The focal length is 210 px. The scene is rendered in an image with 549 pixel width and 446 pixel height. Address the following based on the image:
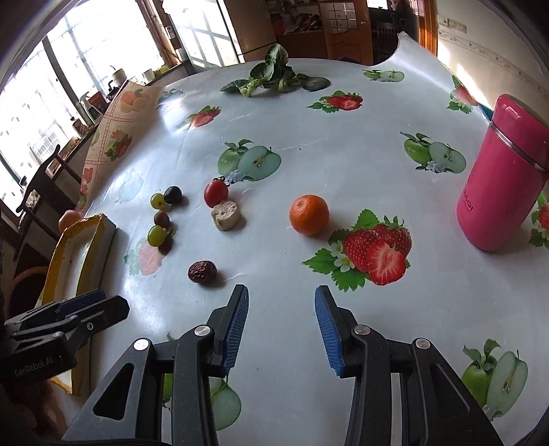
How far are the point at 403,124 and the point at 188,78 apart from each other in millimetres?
520

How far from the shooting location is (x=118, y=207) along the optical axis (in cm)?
31.7

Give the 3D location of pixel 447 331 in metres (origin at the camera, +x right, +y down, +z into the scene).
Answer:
(0.128, 0.073, 0.111)

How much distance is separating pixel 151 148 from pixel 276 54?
1.066 feet

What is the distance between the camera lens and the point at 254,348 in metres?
0.148

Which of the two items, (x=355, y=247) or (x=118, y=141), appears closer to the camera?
(x=355, y=247)

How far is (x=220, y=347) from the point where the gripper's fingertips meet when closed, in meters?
0.063

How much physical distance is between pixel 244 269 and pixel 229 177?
0.136 metres

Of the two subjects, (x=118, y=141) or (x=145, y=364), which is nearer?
(x=145, y=364)

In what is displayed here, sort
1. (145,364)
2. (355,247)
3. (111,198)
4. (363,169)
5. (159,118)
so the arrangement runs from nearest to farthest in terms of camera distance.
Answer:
(145,364) < (355,247) < (363,169) < (111,198) < (159,118)

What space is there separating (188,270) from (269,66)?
416 mm

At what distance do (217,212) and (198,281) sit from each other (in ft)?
0.251

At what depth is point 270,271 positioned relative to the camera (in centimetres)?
18.3

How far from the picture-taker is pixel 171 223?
25.5 cm

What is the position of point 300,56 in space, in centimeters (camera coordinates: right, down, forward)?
(18.5, -163.2, 139.9)

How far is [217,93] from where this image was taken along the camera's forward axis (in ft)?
1.217

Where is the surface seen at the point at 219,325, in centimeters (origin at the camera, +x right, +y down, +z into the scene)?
(-2.6, 3.8, 8.3)

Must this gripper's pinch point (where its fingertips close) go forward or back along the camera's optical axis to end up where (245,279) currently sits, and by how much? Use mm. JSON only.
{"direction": "forward", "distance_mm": 56}

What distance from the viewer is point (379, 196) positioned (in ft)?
0.640

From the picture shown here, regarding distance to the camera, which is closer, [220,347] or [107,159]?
[220,347]

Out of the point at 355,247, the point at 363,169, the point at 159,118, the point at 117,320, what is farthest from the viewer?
the point at 159,118

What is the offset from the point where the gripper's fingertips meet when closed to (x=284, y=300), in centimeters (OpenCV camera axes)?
(0.3, 1.5, 3.6)

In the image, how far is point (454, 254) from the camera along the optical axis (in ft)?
0.462

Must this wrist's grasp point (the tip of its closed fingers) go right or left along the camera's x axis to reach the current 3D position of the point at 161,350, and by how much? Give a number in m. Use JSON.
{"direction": "left", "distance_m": 0.049}

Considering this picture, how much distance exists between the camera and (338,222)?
0.630 feet

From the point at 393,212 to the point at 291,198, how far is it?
10.6 centimetres

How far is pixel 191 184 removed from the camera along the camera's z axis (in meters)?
0.281
